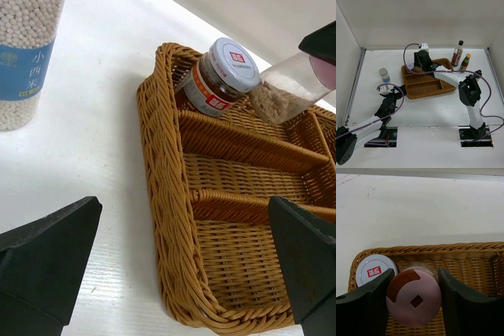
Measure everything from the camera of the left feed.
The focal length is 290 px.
> From the fingertips, how far forward (along the gripper axis) is the grey-lidded blue-labelled jar seen at <8, 55>? Use a full sentence.
The remaining forward travel before the fingers are even with the grey-lidded blue-labelled jar seen at <8, 55> is 8.3 cm.
> Relative to the hand, does the grey-lidded blue-labelled jar seen at <8, 55> fall on the left or right? Use a full sentence.
The lateral correction needed for the grey-lidded blue-labelled jar seen at <8, 55> is to the left.
> How far to the side of the end effector does the wicker tray seen at <155, 160> lie? Use a full sentence.
The left/right gap between the gripper fingers and the wicker tray seen at <155, 160> measures 3.1 cm left.
> Which way is the purple-white-topped shaker seen at <293, 88>, left or right of the gripper jaws? Use a full sentence.
The side of the gripper that the purple-white-topped shaker seen at <293, 88> is on is the right.
> fingertips to the wicker tray seen at <155, 160>, forward component along the gripper's pointing direction only? Use a full sentence.
The axial distance from the jaws to the wicker tray seen at <155, 160> is 10.6 cm.
